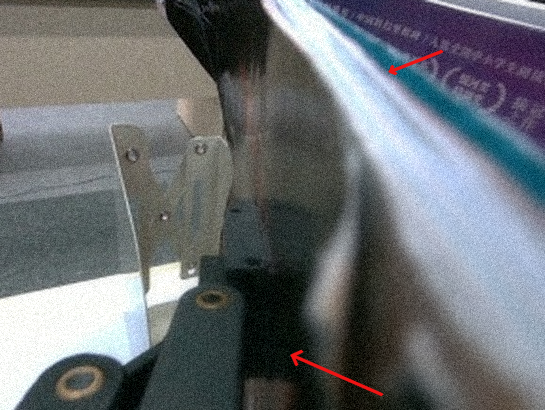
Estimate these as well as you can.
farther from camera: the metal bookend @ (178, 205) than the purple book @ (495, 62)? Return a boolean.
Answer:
True
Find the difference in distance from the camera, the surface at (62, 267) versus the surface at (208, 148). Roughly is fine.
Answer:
Approx. 91 cm
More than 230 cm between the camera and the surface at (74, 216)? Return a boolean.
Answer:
False
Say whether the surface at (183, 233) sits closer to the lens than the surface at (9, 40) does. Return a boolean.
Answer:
True
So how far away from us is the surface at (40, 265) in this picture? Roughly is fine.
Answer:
Approx. 118 cm
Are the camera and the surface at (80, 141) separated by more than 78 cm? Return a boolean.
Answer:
True
